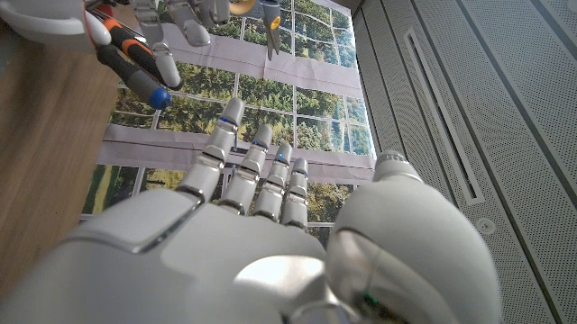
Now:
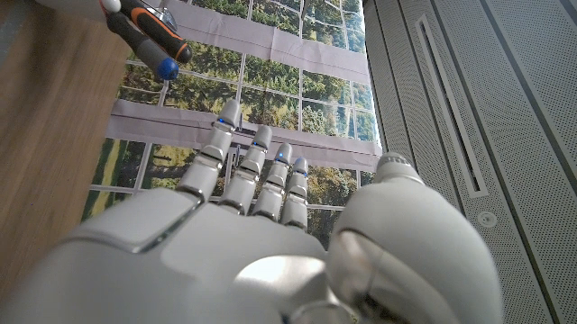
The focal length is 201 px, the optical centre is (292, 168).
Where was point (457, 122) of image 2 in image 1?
[450, 130]
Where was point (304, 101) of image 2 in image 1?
[298, 117]
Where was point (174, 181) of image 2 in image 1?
hidden
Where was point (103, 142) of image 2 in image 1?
[94, 169]
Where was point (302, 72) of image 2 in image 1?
[295, 89]
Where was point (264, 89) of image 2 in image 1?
[258, 107]
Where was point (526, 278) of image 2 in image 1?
[528, 284]
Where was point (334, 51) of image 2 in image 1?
[326, 67]
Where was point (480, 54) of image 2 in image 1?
[467, 64]
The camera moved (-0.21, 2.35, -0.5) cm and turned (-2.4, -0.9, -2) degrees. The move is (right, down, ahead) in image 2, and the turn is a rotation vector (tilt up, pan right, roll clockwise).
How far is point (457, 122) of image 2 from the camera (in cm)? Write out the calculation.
Match in image 1: (450, 130)
Lens distortion: small
Without the rotation = (450, 130) rotated by (2.4, 0.9, 2) degrees = (458, 126)
Shift in y = 126 − 122 = 4 px, too small to triangulate
Depth by eye ≈ 115.5 cm
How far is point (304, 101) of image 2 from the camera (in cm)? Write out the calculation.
Match in image 1: (298, 117)
Lens distortion: small
Without the rotation = (298, 117) rotated by (2.4, 0.9, 2) degrees = (303, 108)
Shift in y = 108 − 101 = 7 px, too small to triangulate
Depth by eye ≈ 67.1 cm
